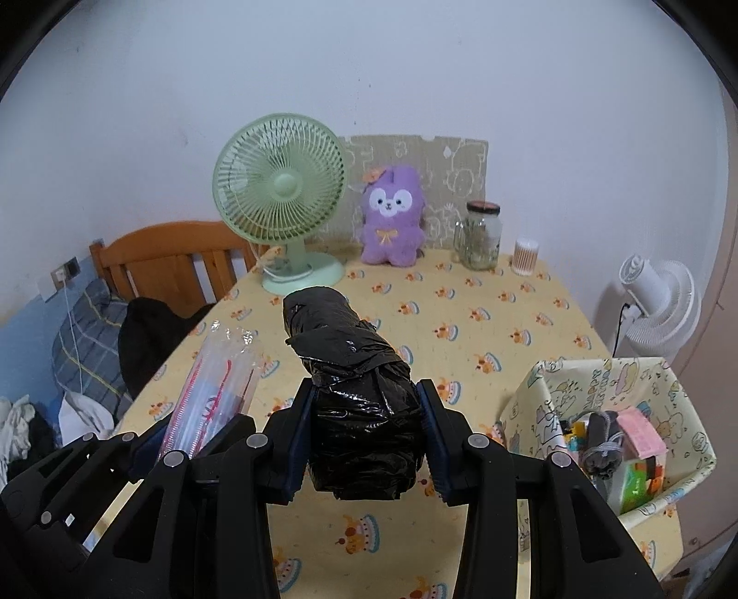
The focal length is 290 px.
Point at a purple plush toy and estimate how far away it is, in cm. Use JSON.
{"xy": [393, 202], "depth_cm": 55.3}
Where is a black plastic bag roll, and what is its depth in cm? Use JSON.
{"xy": [367, 450], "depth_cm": 8.9}
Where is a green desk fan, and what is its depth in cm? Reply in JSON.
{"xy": [280, 173], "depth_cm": 36.0}
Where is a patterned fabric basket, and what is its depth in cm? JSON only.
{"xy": [557, 390], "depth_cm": 21.0}
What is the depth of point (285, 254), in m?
0.582
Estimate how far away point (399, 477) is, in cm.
8.5
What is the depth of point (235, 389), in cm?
12.1
